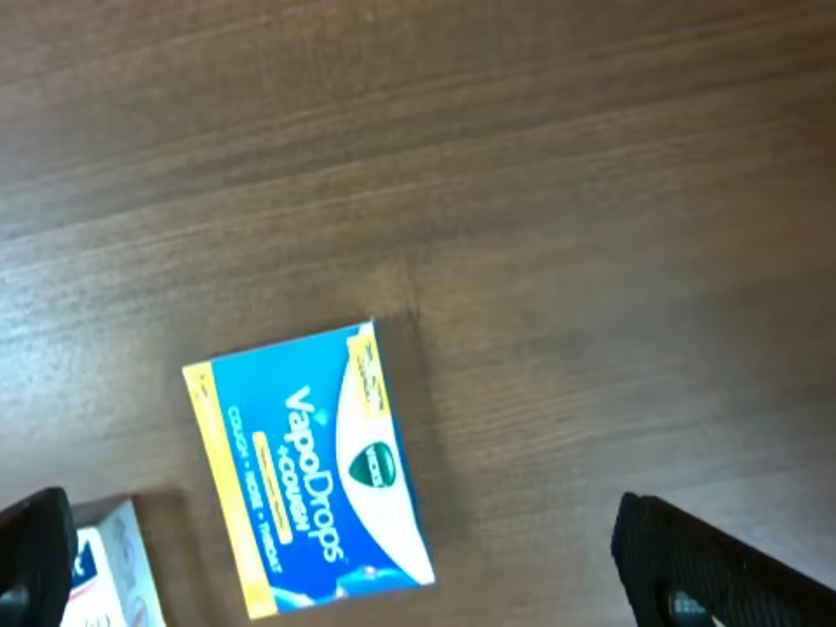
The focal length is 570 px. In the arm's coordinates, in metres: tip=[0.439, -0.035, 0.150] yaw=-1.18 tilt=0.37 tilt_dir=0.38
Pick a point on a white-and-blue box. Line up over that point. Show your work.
White-and-blue box: at (291, 406)
Going straight down, the gripper lands at: (359, 380)
Offset right in the image ≈ -0.026 m
Offset up in the image ≈ -0.011 m
Image right, in the arm's axes = (cos(yaw), sin(yaw)) = (cos(-1.18), sin(-1.18)) = (0.381, -0.925)
Image up, in the arm's axes = (-sin(yaw), cos(yaw)) = (0.925, 0.381)
Move = offset right × image right + offset up × image up = -0.026 × (0.381, -0.925) + (-0.011) × (0.925, 0.381) = (-0.020, 0.020) m
Target = tip + move = (0.439, -0.035) + (-0.020, 0.020) = (0.419, -0.015) m
Distance to move = √((-0.020)² + 0.020²) = 0.028 m
Lined up already (within 0.02 m)? 0.028 ≥ 0.02, so no
